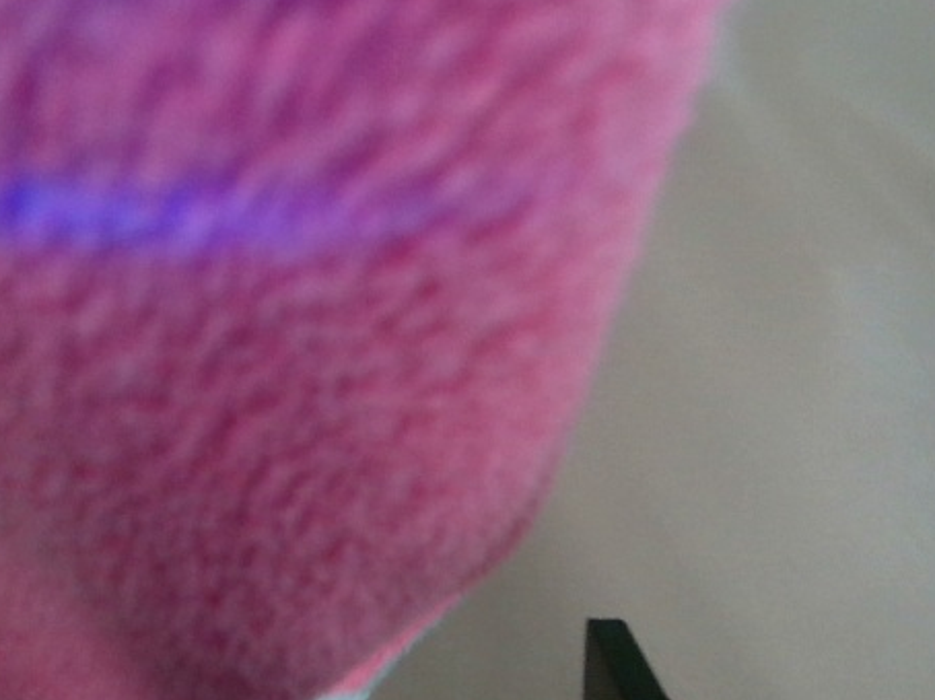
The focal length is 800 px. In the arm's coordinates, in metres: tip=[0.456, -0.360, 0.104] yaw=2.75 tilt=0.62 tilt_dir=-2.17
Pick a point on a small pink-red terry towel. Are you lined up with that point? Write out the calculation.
Small pink-red terry towel: pixel (202, 173)
Going straight down, the gripper lands at: (357, 633)
Offset right in the picture ≈ -0.024 m
Offset up in the picture ≈ 0.024 m
Picture right, in the arm's axes = (cos(yaw), sin(yaw)) = (cos(2.75), sin(2.75)) = (-0.924, 0.382)
Picture up, in the arm's axes = (-sin(yaw), cos(yaw)) = (-0.382, -0.924)
Move = offset right · picture right + offset up · picture up = -0.024 · (-0.924, 0.382) + 0.024 · (-0.382, -0.924) = (0.013, -0.031) m
Target = tip + move = (0.456, -0.360) + (0.013, -0.031) = (0.469, -0.391) m
Length of the move = √(0.013² + (-0.031)²) = 0.034 m
Lined up (within 0.02 m)? 0.034 ≥ 0.02, so no
